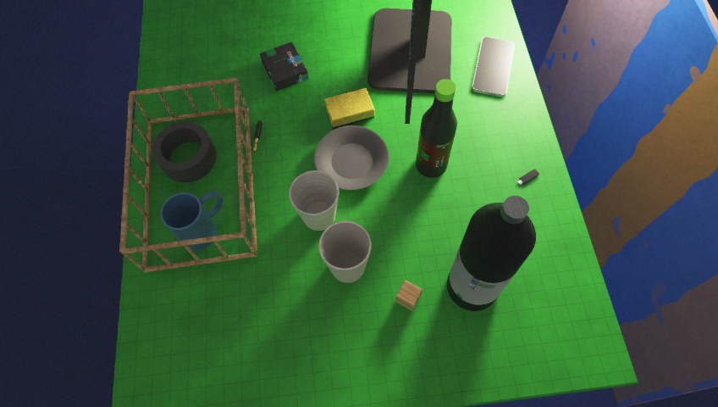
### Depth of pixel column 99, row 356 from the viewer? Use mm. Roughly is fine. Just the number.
1489

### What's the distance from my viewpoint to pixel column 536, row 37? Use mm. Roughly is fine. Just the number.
1946

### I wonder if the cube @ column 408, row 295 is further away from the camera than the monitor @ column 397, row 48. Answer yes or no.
no

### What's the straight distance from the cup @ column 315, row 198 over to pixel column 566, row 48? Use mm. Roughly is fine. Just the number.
903

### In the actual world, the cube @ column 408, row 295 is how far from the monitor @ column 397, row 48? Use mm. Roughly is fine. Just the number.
539

